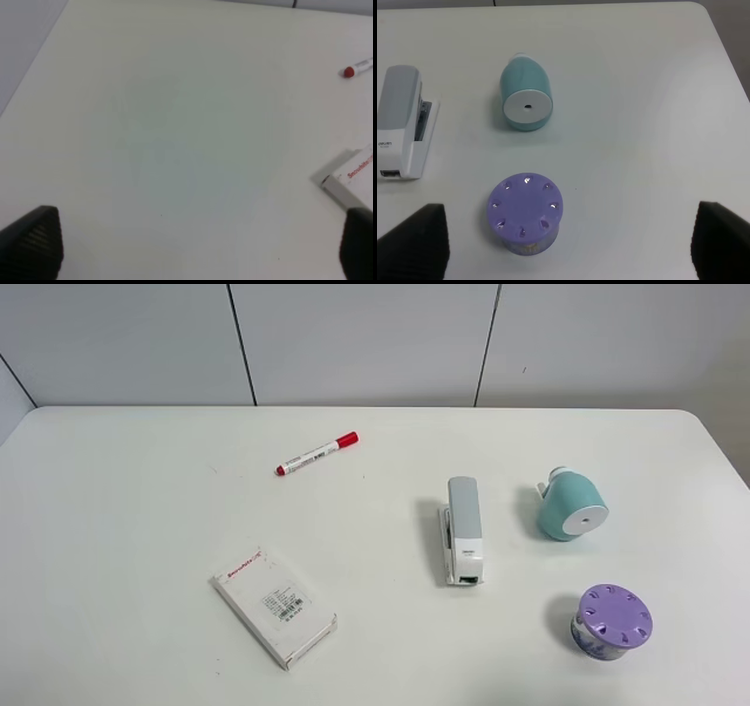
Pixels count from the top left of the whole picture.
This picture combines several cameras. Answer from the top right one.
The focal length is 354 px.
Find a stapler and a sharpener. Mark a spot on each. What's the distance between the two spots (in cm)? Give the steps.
Stapler: at (400, 122), depth ≈ 40.9 cm
Sharpener: at (527, 98), depth ≈ 41.5 cm
Offset in the image plane ≈ 14.6 cm
Depth offset = 41.5 − 40.9 = 0.6 cm
Distance = √(offset in the image plane² + depth offset²) = √(14.6² + 0.6²) = 14.6 cm
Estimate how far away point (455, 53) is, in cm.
57.3
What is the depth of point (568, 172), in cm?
44.2
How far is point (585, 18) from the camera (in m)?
0.636
